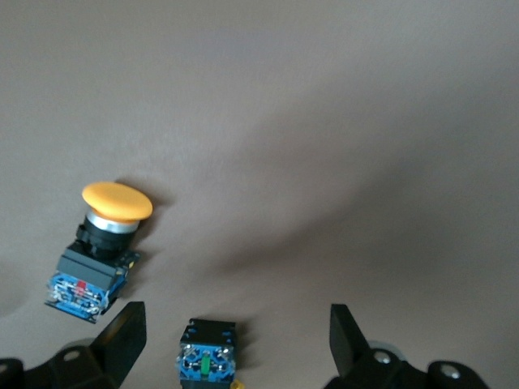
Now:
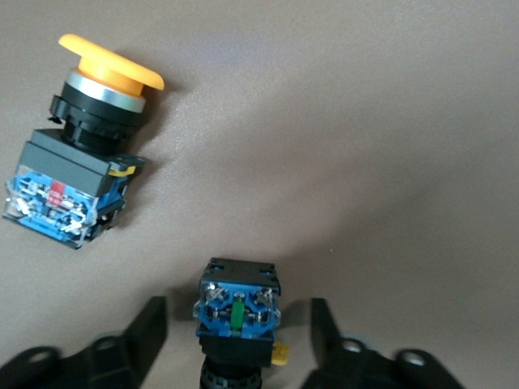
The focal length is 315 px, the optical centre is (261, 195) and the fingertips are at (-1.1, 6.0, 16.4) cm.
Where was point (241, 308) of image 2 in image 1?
[208, 361]
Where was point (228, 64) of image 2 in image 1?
[201, 183]
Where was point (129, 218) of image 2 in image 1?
[130, 291]
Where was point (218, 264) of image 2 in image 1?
[194, 326]
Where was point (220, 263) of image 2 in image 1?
[196, 325]
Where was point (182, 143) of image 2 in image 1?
[168, 239]
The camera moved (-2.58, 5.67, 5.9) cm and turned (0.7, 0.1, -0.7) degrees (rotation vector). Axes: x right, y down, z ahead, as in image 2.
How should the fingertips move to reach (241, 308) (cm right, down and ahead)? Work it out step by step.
In image 1: (208, 361)
Lens distortion: small
Without the rotation = (208, 361) rotated by (-0.7, -0.1, 0.7) degrees = (205, 365)
Shift in y = 365 - 308 = 57 px
Pixels from centre = 365 - 195 = 170 px
Depth = (focal length * move down - pixels from centre * move ahead) / shift = (315 * 5.67 - 170 * 5.9) / 57 = (1786.05 - 1003) / 57 = 783.05 / 57 = 13.7 cm
Right of the camera = (x - centre x) * depth / focal length = (241 - 261) * 13.7 / 315 = -0.9 cm
Down from the camera = (y - centre y) * depth / focal length = (308 - 195) * 13.7 / 315 = 4.9 cm
From the fingertips = (right, down, depth) - fingertips = (-0.9, 4.9, 13.7) - (-1.1, 6.0, 16.4) = (0.2, -1.1, -2.7) cm
Between the fingers? maybe
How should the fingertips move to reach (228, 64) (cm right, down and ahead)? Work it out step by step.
In image 1: (201, 183)
Lens distortion: small
Without the rotation = (201, 183) rotated by (-0.7, -0.1, 0.7) degrees = (201, 186)
Shift in y = 186 - 64 = 122 px
Pixels from centre = 186 - 195 = -9 px
Depth = (focal length * move down - pixels from centre * move ahead) / shift = (315 * 5.67 - (-9) * 5.9) / 122 = (1786.05 - (-53.1)) / 122 = 1839.15 / 122 = 15.1 cm
Right of the camera = (x - centre x) * depth / focal length = (228 - 261) * 15.1 / 315 = -1.6 cm
Down from the camera = (y - centre y) * depth / focal length = (64 - 195) * 15.1 / 315 = -6.3 cm
From the fingertips = (right, down, depth) - fingertips = (-1.6, -6.3, 15.1) - (-1.1, 6.0, 16.4) = (-0.5, -12.3, -1.3) cm
Between the fingers? no
